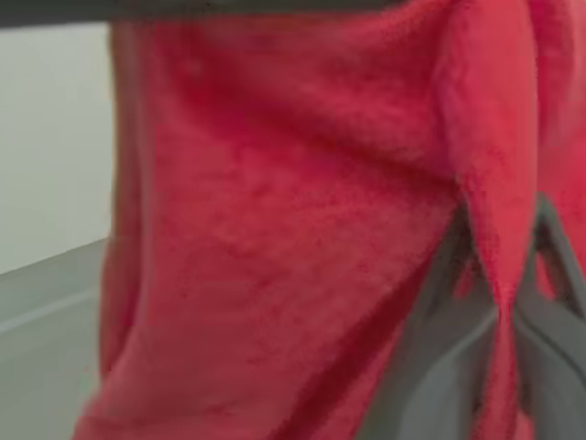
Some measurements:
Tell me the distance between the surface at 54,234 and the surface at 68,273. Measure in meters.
0.05 meters.
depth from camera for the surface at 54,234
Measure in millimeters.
873 millimeters.
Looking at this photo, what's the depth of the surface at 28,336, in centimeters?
83 centimeters.
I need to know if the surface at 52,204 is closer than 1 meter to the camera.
Yes.
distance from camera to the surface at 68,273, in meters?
0.89 meters.
